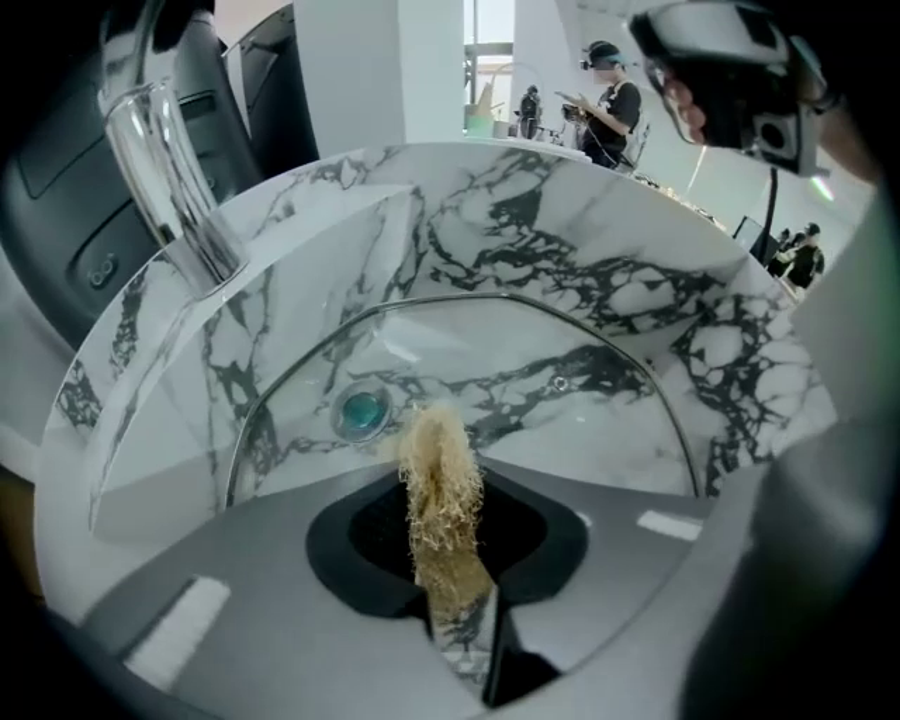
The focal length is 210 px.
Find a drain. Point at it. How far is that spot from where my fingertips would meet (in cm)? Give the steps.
Where the fingertips would meet: pixel (458, 454), depth ≈ 11.0 cm
Drain: pixel (360, 411), depth ≈ 18.2 cm
Ahead = object depth - fingertip depth = 18.2 - 11.0 = 7.2 cm
Right of the fingertips ≈ -8.3 cm
Down from the fingertips ≈ -0.4 cm
Straight-line distance = √(ahead² + right² + down²) = √(7.2² + (-8.3)² + (-0.4)²) = 11.0 cm
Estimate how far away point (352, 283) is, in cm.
16.8
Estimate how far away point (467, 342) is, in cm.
22.1
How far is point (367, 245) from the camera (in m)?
0.16
